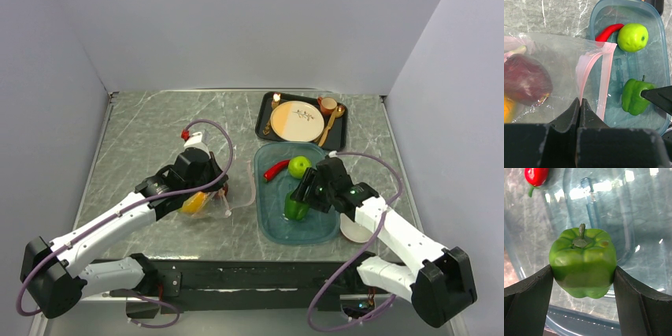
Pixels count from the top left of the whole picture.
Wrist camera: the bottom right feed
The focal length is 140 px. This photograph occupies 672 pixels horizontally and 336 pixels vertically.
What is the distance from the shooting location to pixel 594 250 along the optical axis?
124 millimetres

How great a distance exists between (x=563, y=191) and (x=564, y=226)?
2.34 inches

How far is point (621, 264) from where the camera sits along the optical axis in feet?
0.724

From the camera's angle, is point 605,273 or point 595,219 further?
point 595,219

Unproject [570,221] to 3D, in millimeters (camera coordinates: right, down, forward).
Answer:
(-31, -53, 235)

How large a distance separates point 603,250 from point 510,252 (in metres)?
0.315

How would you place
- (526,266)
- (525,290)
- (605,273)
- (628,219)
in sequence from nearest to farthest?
(525,290), (605,273), (628,219), (526,266)

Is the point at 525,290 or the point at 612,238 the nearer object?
the point at 525,290

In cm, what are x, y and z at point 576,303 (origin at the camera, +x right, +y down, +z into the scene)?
(-2.6, 11.5, 30.7)

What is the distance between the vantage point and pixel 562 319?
35.1 cm

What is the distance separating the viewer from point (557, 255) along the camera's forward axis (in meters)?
0.126

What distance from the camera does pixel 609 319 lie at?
0.910 ft

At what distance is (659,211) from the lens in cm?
17.0

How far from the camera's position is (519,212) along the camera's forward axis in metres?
0.285

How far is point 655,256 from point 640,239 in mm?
31

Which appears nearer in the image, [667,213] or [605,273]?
[605,273]

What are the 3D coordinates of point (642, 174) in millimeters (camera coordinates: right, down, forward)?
(66, -94, 164)

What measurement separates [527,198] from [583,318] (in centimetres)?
28.2

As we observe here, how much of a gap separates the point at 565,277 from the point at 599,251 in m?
0.040

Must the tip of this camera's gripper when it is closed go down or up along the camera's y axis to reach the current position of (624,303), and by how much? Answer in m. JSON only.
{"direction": "down", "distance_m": 0.019}

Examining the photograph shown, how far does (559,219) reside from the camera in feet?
0.800

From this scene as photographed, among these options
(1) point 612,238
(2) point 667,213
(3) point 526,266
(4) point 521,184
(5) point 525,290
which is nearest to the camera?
(5) point 525,290

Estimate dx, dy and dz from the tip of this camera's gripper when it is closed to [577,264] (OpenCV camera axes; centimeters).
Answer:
(-0.4, -0.6, -2.7)

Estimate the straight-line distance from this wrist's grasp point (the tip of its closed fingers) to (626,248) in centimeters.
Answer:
8.9

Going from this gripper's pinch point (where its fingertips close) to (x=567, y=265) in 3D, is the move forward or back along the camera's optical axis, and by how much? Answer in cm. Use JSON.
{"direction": "back", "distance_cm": 2.6}

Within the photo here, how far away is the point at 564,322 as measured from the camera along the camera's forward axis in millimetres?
355

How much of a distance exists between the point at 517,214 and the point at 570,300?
0.722 feet
